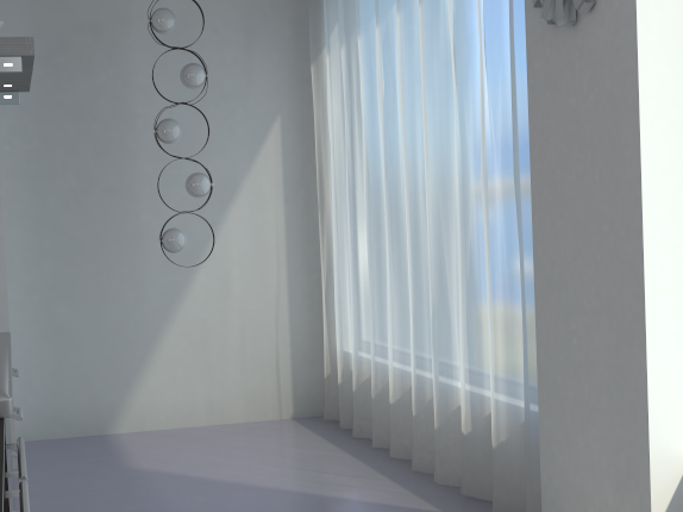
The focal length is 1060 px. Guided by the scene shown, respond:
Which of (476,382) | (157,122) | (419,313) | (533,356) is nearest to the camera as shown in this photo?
(533,356)

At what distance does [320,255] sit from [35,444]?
2.28 m

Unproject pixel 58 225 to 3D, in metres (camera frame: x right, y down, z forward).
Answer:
(-1.89, -0.20, 6.95)

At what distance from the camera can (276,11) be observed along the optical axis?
7394mm

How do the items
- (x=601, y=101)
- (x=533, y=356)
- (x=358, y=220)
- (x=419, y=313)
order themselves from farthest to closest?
(x=358, y=220) > (x=419, y=313) > (x=533, y=356) > (x=601, y=101)

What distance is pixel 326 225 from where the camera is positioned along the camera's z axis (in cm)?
715

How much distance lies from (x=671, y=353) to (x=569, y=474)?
0.74m

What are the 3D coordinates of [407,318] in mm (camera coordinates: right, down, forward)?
(363, 347, 5901)

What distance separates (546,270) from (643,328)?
0.65m

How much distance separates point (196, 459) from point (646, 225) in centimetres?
347

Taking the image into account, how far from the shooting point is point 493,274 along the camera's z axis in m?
4.74

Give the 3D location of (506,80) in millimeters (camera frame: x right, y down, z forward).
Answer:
(705, -756, 4648)

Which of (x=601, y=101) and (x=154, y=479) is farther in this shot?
(x=154, y=479)

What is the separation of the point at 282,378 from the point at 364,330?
1.14 meters

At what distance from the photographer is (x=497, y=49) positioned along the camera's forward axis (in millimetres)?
4665

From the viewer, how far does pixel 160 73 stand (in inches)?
281

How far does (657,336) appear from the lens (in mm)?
3589

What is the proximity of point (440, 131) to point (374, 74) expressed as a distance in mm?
1051

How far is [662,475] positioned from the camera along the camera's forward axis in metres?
3.60

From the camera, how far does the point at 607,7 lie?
12.2 feet

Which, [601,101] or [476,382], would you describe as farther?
[476,382]

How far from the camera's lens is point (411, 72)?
561cm

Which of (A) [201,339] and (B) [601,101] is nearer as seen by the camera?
(B) [601,101]
